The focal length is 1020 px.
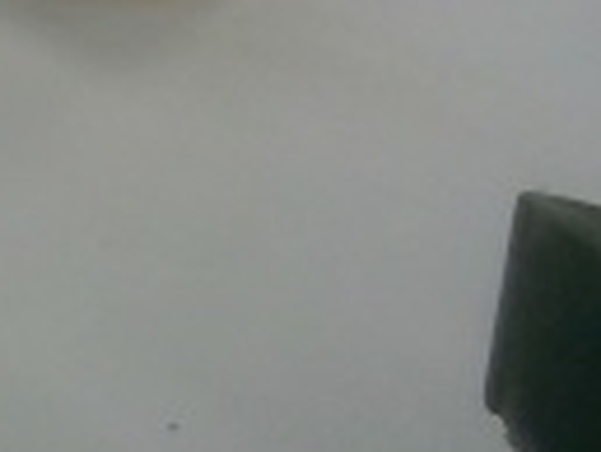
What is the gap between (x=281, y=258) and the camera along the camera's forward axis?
22.5 centimetres

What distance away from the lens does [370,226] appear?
23.6 cm

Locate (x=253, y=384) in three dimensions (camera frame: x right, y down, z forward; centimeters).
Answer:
(-1.0, 3.0, 19.9)

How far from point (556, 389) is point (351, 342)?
11.5 cm

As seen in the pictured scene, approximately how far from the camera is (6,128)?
0.24 m

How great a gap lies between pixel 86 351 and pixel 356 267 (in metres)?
0.06

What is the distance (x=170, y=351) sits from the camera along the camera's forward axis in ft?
0.66

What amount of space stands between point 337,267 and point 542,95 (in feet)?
0.28

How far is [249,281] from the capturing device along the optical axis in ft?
0.72

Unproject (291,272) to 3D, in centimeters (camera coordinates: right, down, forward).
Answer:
(-0.3, 1.0, 22.2)

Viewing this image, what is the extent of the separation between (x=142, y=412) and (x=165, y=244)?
0.04m

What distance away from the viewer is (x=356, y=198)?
9.53 inches

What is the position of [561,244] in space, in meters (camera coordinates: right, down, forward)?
(0.021, 0.001, 0.096)

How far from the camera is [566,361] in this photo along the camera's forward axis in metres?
0.10

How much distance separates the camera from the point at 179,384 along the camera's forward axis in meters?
0.20

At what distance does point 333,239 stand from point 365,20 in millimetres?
90

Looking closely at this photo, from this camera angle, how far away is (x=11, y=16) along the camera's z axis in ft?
0.93

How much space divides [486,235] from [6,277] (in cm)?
10.5
